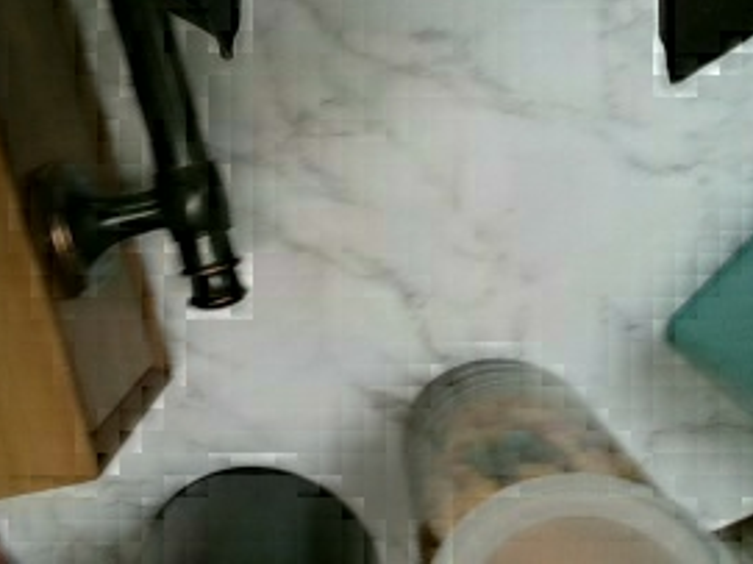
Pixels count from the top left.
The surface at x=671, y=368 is 0.000 m above the countertop.
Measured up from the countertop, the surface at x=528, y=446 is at 0.096 m.
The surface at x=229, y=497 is 0.021 m above the countertop.
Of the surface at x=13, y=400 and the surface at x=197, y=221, the surface at x=197, y=221 is lower.
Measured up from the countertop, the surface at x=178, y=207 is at 0.087 m.
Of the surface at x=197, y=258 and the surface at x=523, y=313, the surface at x=197, y=258 is higher.
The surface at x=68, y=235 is 0.099 m above the countertop.
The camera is 0.399 m above the countertop.
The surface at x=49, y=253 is 0.110 m above the countertop.
